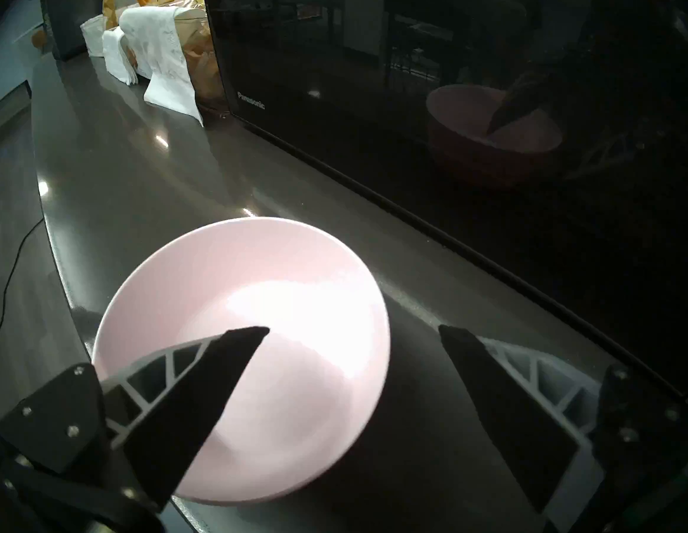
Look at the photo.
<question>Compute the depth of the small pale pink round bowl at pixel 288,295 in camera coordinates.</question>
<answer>15.7 centimeters.</answer>
